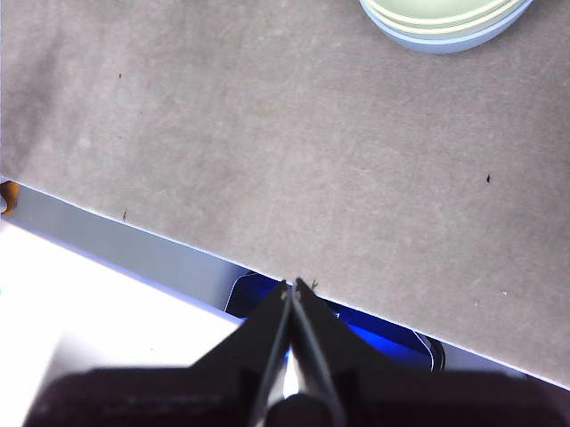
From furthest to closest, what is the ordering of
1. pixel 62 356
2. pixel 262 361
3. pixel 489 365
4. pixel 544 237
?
1. pixel 62 356
2. pixel 489 365
3. pixel 544 237
4. pixel 262 361

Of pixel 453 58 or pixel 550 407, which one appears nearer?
pixel 550 407

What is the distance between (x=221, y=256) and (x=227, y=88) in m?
0.167

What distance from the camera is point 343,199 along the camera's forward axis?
34.6 cm

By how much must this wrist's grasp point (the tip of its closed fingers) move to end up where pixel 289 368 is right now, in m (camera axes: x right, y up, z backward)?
(-0.002, -0.100, -0.190)

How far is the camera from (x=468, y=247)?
0.308 m

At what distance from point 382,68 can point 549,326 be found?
0.239 metres

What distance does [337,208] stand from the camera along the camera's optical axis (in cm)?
34.7

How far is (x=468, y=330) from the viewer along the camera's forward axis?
0.988 feet

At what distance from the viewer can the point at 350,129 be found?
13.83 inches

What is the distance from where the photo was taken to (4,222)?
0.482m

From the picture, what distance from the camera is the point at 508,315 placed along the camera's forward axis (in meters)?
0.294

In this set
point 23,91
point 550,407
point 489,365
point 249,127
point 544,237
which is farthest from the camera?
point 23,91

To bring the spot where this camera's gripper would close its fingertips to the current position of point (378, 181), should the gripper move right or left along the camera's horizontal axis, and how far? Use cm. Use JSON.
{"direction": "right", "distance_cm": 7.3}

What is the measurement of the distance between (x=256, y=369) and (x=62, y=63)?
20.71 inches

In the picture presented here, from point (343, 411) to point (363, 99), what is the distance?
1.040 ft

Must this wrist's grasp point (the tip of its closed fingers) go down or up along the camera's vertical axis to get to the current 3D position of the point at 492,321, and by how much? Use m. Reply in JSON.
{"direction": "down", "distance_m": 0.055}

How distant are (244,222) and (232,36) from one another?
0.623 ft

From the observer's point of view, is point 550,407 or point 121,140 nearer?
point 550,407

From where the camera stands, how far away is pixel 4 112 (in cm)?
50.5

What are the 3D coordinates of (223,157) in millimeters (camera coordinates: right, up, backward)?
(-66, 54, -391)

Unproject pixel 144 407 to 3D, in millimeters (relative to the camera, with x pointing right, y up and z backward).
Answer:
(-19, -26, -53)

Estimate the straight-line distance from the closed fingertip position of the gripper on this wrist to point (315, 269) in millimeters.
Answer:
216

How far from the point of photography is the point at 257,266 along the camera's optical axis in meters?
0.366

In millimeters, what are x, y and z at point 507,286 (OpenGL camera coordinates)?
(158, -54, -296)

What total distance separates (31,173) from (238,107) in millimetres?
274

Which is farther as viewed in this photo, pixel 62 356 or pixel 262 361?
pixel 62 356
